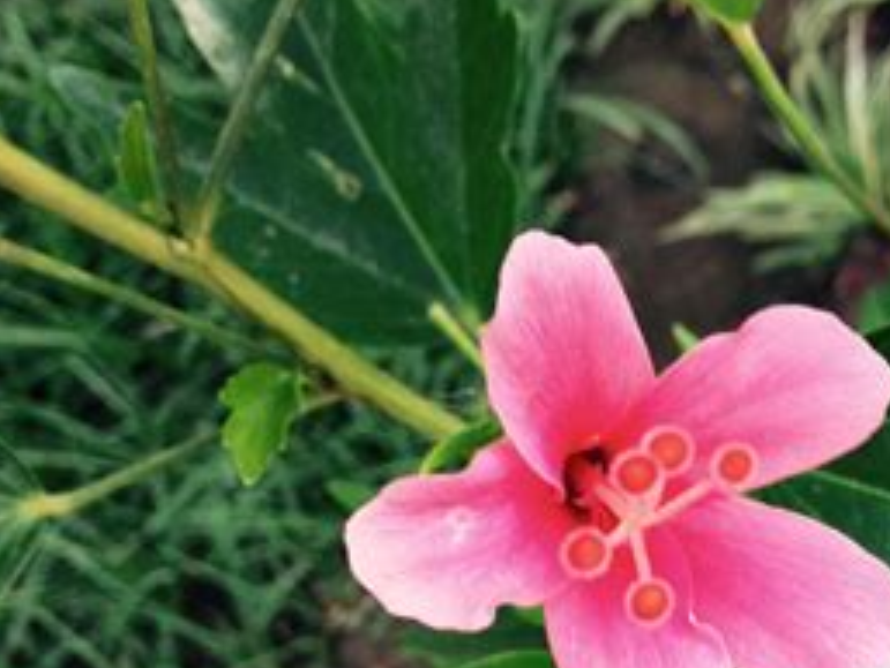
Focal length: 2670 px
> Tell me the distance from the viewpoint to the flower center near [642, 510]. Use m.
0.434 metres.
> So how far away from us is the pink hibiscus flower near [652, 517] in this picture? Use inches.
17.0 inches.
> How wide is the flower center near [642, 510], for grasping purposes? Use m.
0.032 metres.
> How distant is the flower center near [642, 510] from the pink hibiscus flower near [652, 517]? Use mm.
2 millimetres.
